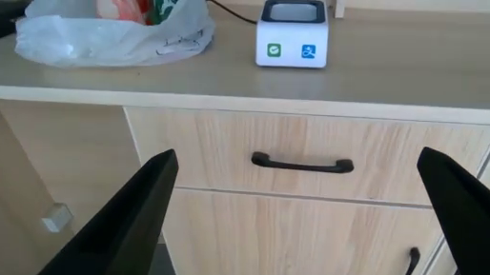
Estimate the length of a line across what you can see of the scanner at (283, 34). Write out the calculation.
Actual span ≈ 9.2 cm
Edges: (255, 34), (328, 34)
Apparent span = 328 − 255 = 73 px
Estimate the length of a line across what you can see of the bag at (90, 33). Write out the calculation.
Actual span ≈ 25.2 cm
Edges: (16, 33), (214, 33)
Apparent span = 214 − 16 = 198 px
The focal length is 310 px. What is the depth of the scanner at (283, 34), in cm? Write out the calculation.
Distance = focal length × actual span ÷ apparent span = 310 × 9.2 ÷ 73 = 39.1 cm
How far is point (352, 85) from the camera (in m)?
0.386
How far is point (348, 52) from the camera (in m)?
0.479
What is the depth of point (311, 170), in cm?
41.5
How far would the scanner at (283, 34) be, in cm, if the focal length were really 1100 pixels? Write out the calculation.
Distance = focal length × actual span ÷ apparent span = 1100 × 9.2 ÷ 73 = 138.6 cm
